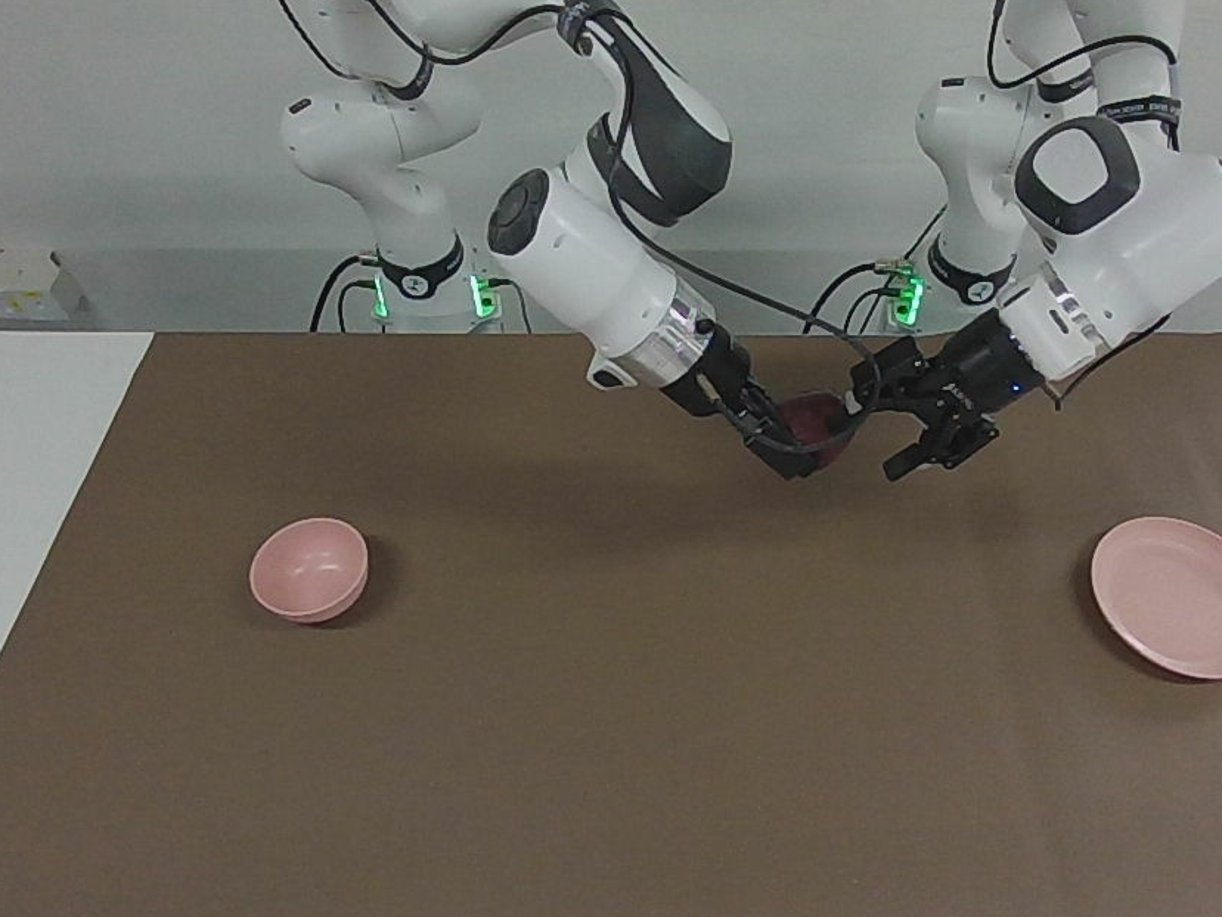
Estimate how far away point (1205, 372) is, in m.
1.21
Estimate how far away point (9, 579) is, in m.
1.00
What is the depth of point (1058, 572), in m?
1.02
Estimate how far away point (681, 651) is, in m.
0.96
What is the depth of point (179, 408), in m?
1.15
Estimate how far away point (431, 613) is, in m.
0.98
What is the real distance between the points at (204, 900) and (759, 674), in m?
0.55
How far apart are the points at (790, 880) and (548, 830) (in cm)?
22.8
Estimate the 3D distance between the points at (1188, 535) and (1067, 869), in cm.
42.7
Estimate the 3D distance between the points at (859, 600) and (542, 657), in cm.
35.0
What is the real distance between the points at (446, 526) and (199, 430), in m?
0.36
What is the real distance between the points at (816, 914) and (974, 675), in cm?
29.8
